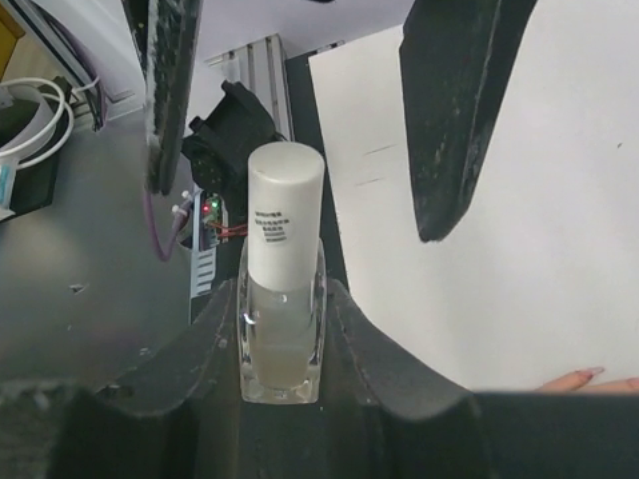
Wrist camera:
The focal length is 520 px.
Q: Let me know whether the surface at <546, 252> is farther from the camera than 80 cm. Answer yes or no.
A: No.
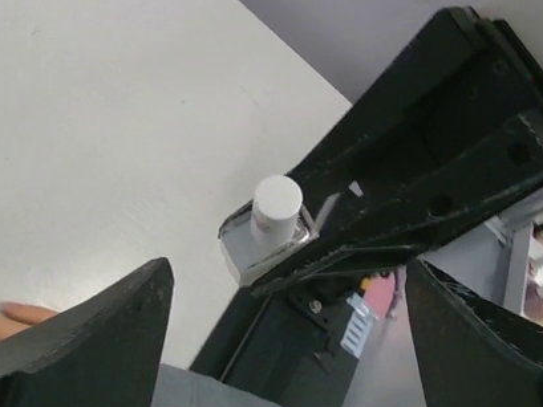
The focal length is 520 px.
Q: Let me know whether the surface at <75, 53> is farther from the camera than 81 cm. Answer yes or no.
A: No.
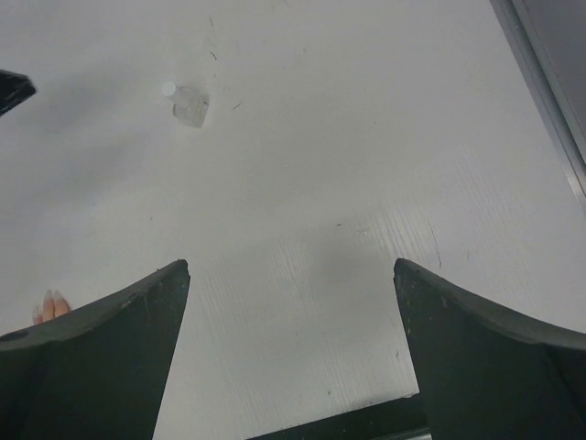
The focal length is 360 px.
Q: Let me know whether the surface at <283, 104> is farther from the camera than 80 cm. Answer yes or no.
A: No.
